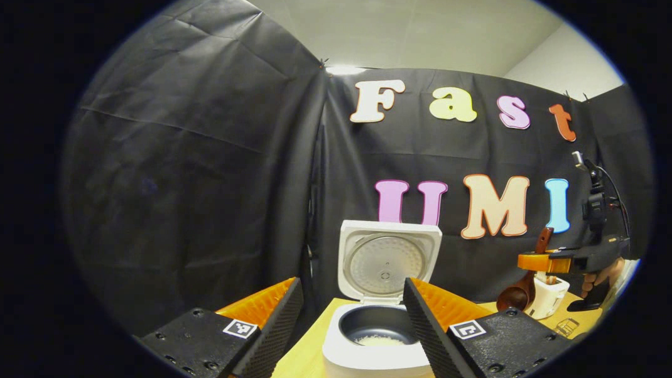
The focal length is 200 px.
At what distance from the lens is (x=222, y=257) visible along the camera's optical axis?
0.486m

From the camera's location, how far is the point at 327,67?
1085 millimetres

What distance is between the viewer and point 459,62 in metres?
0.950

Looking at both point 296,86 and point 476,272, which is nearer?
point 476,272

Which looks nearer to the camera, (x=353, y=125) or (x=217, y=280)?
(x=217, y=280)

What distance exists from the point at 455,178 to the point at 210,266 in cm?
92.5

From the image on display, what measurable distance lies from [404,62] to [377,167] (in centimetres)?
89.2

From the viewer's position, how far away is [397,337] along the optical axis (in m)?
0.347

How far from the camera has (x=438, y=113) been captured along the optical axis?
30.69 inches

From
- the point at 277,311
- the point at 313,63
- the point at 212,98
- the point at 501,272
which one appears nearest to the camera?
the point at 277,311

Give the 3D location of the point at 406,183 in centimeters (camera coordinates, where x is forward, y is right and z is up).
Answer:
(80.5, 29.6, 2.6)

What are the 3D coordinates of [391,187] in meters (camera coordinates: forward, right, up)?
(0.854, 0.243, 0.008)

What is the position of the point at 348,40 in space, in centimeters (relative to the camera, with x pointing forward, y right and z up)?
(106.8, 5.3, 121.5)

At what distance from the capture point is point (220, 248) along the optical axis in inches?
18.95

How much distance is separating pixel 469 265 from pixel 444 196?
346 millimetres

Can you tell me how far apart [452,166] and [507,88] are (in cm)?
64.5

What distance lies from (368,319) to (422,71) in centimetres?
124.9

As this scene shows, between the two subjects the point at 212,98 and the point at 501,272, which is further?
the point at 501,272

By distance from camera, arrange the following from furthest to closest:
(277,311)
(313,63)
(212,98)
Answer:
(313,63) > (212,98) > (277,311)

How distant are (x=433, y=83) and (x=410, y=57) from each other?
45.1 cm

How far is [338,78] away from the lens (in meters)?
1.052

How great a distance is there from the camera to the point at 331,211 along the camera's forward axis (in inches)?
35.33

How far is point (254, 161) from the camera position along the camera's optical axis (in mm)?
611
